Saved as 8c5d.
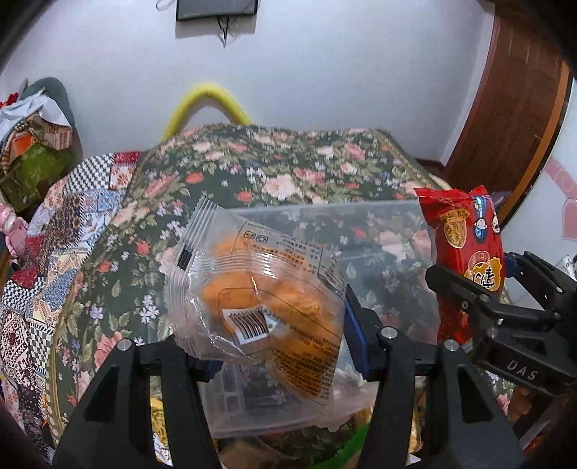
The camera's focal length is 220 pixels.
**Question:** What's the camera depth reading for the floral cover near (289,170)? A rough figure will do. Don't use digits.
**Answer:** Three hundred fifty-six millimetres

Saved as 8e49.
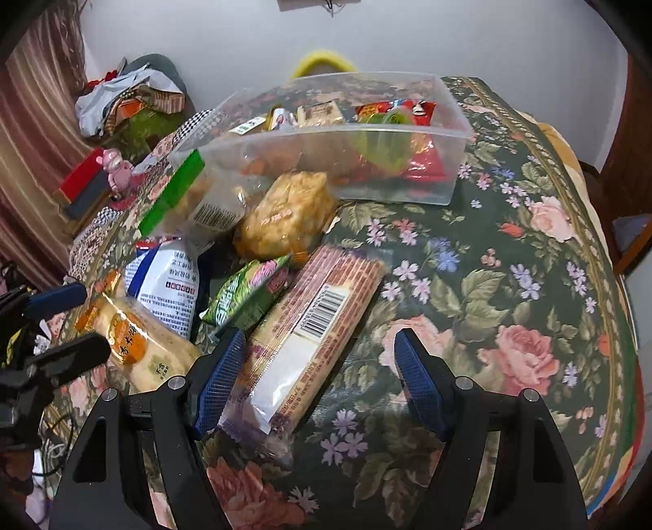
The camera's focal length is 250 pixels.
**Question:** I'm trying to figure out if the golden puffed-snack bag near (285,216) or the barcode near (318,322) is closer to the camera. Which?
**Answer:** The barcode

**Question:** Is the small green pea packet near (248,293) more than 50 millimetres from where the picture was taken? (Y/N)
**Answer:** Y

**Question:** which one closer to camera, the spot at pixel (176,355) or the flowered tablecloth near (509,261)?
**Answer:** The spot at pixel (176,355)

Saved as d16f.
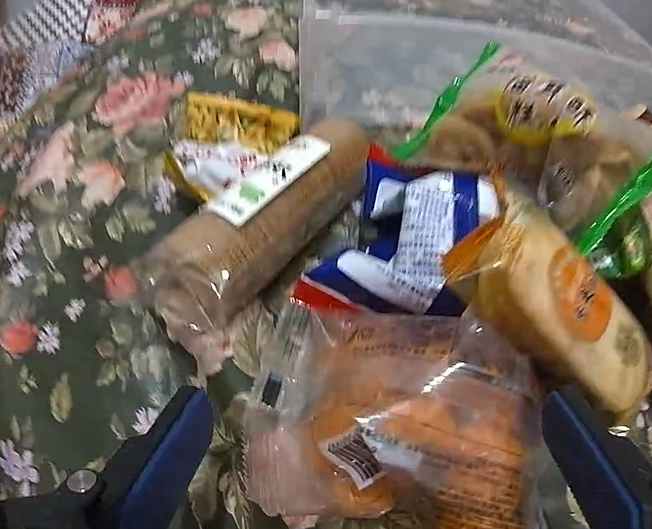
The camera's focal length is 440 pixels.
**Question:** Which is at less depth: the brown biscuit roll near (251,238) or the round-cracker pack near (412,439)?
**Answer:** The round-cracker pack

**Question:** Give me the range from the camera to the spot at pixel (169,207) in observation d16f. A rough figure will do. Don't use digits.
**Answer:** Two hundred fourteen millimetres

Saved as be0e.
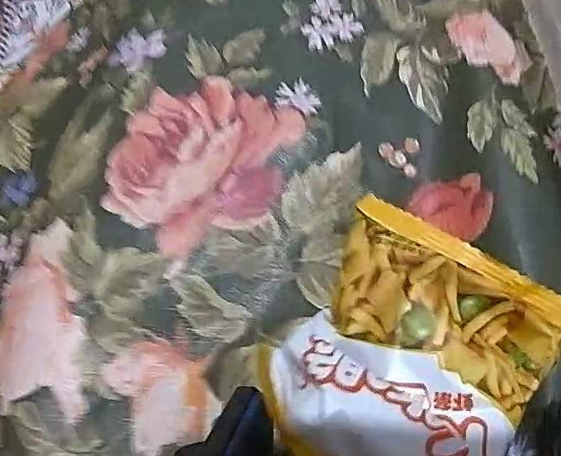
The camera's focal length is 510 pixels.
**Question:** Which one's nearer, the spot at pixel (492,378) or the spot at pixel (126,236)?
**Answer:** The spot at pixel (492,378)

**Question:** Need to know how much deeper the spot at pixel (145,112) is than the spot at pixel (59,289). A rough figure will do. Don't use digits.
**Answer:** Twenty-two millimetres

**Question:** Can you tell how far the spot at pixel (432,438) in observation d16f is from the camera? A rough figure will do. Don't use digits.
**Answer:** Ninety-four millimetres

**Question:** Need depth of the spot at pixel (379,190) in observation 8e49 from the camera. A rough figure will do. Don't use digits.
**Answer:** One hundred eighty-nine millimetres

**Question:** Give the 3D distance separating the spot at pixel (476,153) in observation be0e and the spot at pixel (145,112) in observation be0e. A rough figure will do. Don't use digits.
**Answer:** One hundred eight millimetres

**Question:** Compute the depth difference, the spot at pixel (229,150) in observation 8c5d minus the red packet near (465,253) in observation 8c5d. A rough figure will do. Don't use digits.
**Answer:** Two hundred sixty-three millimetres

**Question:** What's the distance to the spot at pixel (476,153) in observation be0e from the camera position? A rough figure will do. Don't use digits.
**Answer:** One hundred forty-six millimetres

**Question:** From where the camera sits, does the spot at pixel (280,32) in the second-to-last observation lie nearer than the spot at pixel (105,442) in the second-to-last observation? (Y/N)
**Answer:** N

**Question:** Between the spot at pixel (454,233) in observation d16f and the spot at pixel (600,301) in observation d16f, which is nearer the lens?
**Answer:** The spot at pixel (600,301) in observation d16f

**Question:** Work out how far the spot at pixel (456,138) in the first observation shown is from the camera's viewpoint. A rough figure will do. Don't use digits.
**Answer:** One thousand five hundred sixteen millimetres

